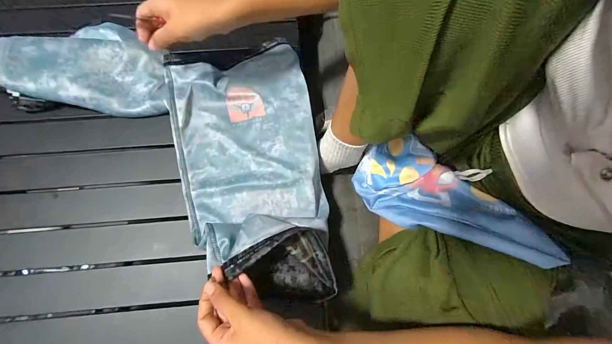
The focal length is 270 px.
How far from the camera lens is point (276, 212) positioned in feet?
1.331

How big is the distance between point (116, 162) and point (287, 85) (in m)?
0.297

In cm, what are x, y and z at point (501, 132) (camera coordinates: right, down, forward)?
(24.2, -4.8, 33.5)

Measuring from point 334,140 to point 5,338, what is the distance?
1.681 ft

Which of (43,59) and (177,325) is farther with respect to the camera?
(43,59)

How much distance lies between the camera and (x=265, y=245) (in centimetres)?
33.1

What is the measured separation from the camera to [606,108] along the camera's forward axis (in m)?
0.178

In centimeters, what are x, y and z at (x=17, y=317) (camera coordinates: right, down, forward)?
(-38.3, 19.3, 35.9)

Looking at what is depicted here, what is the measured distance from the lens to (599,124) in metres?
0.187

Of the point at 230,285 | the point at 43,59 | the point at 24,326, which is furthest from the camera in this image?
the point at 43,59

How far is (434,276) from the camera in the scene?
336 mm

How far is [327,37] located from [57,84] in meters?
0.471

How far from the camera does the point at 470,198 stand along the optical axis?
0.388 m

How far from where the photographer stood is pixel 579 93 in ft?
0.666

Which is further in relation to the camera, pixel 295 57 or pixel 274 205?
pixel 295 57

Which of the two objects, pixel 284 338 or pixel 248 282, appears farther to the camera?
pixel 248 282

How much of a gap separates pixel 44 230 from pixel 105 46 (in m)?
0.293

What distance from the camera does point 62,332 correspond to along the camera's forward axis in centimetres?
35.6

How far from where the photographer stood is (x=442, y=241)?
37.0 cm

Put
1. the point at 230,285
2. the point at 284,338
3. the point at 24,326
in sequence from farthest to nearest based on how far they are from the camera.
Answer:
the point at 24,326 > the point at 230,285 > the point at 284,338

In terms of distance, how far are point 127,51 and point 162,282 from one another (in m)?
0.362

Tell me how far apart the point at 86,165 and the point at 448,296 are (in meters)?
0.540

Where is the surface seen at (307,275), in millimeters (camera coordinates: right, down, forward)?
(2, 142, 372)
